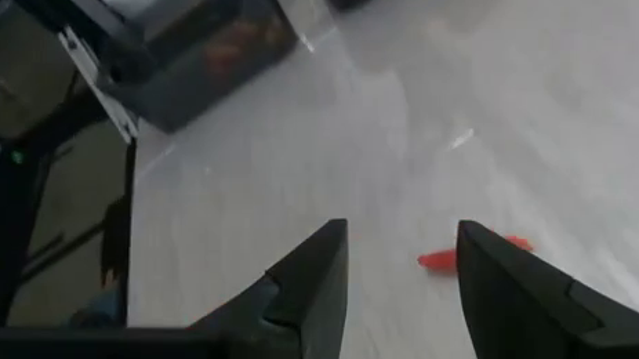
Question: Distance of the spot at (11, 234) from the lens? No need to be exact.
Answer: 238 centimetres

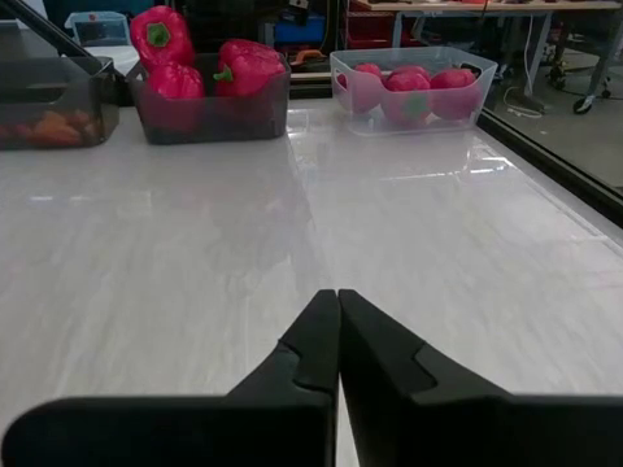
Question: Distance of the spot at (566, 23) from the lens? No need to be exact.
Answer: 315 centimetres

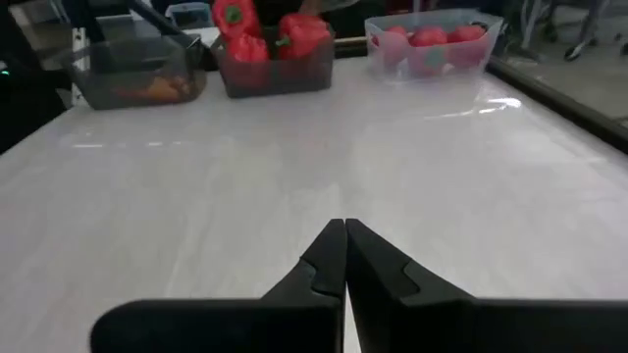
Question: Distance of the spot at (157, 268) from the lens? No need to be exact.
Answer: 25 centimetres

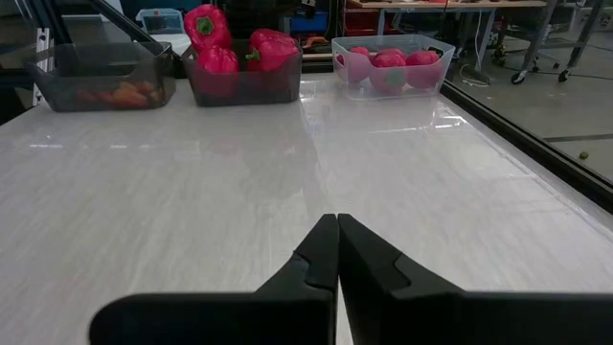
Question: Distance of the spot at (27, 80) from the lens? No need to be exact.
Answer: 63 centimetres

